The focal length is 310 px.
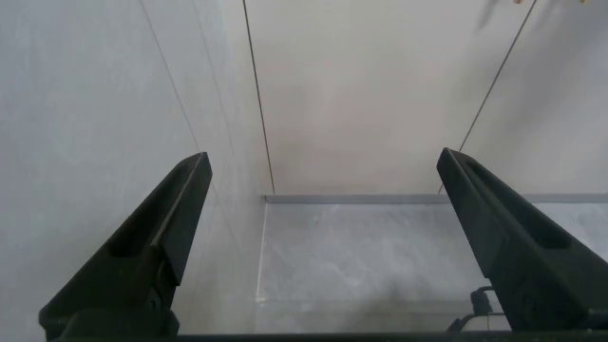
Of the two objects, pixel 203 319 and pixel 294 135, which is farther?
pixel 294 135

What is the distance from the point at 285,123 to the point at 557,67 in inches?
18.02

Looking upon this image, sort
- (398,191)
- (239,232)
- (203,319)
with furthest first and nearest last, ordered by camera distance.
1. (398,191)
2. (239,232)
3. (203,319)

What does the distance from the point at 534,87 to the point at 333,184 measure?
417 millimetres

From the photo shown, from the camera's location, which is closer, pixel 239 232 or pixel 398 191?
pixel 239 232

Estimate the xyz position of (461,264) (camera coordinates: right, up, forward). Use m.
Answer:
(0.385, -0.220, 0.748)

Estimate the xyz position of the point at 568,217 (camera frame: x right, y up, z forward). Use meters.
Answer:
(0.716, -0.116, 0.824)

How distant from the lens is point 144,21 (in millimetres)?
247

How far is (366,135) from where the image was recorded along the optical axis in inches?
23.46

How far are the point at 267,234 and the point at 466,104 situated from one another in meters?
0.540

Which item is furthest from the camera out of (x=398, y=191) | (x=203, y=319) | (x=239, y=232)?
(x=398, y=191)

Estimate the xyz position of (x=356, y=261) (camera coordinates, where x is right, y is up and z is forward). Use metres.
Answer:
(0.131, -0.215, 0.758)

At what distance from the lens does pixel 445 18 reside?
423mm

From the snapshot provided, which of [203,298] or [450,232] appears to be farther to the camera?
[450,232]

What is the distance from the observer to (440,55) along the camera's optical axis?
0.468 m

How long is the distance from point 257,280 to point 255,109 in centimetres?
41.3

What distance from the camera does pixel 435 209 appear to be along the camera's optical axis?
33.44 inches

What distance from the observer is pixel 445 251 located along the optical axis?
0.772 m

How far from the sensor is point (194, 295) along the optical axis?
0.343m

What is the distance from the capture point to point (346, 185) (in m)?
0.723

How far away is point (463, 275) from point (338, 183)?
0.371 m

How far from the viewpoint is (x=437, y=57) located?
1.545 ft

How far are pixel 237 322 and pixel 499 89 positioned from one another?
599 mm
